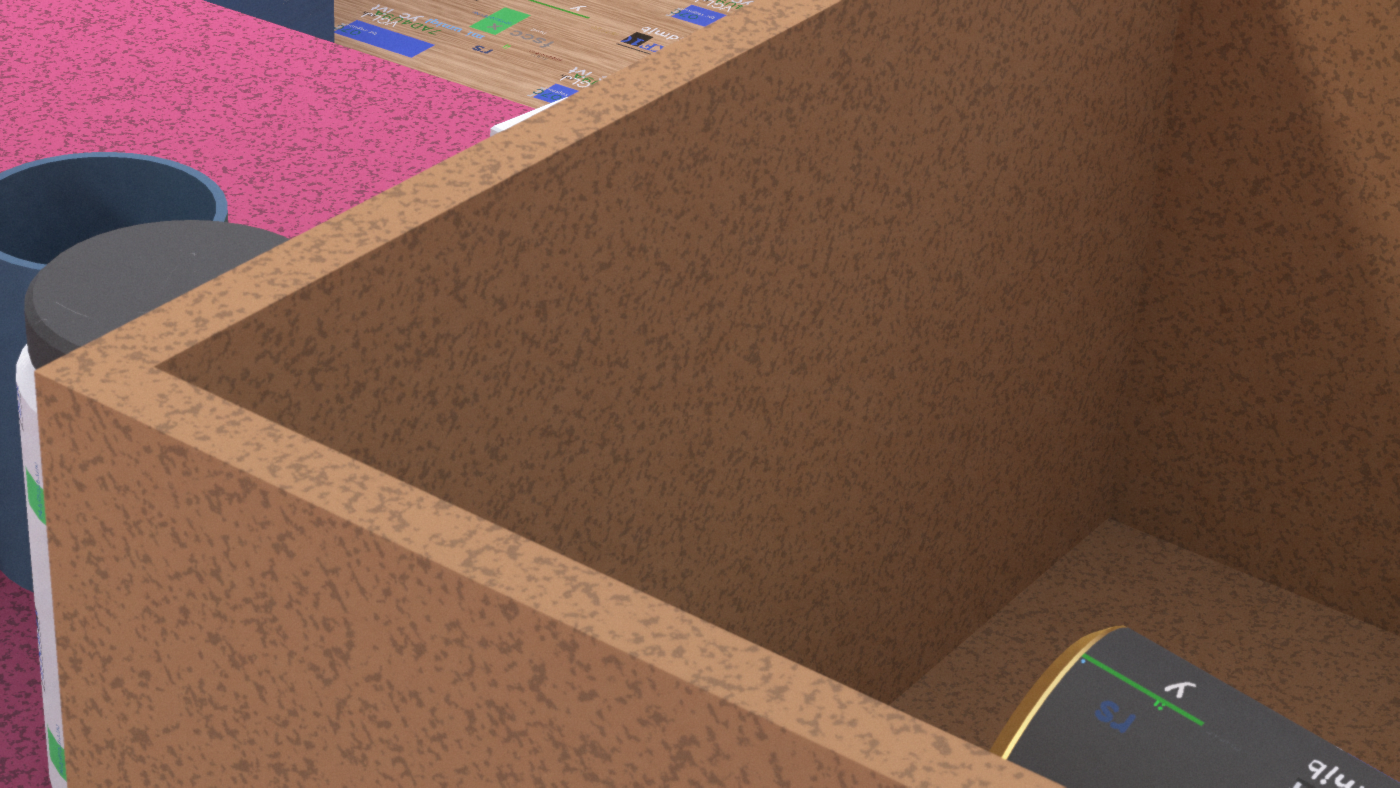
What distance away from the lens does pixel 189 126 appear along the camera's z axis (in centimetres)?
106.7

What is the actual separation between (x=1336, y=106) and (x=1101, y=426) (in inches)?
4.75

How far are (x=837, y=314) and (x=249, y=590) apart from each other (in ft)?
0.777

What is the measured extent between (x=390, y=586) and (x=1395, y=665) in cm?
42.8

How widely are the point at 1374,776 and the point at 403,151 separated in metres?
0.539

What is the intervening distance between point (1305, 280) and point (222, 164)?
1.375 ft

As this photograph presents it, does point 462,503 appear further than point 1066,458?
No

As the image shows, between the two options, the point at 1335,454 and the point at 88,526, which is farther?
the point at 1335,454

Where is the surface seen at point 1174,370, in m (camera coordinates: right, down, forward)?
(0.133, -0.007, 0.828)

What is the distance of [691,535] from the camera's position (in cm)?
65.9

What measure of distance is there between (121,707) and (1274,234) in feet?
1.283

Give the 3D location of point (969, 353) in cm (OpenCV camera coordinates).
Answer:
(6.8, -1.0, 74.6)

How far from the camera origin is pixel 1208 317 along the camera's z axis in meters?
0.814

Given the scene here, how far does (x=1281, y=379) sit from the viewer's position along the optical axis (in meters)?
0.807

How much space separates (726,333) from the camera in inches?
25.23

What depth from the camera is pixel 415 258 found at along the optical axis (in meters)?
0.538

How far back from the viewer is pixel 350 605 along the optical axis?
1.507ft

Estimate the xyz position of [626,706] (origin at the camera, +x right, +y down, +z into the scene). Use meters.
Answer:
(-0.011, 0.045, 0.430)

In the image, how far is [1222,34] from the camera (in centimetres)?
77.6

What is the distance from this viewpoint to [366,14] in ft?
9.063

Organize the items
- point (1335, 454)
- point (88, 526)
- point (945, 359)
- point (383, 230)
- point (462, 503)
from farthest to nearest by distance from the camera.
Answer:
point (1335, 454) → point (945, 359) → point (462, 503) → point (383, 230) → point (88, 526)

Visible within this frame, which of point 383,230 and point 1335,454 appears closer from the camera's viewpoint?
point 383,230

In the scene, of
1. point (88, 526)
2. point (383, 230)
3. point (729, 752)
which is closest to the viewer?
point (729, 752)
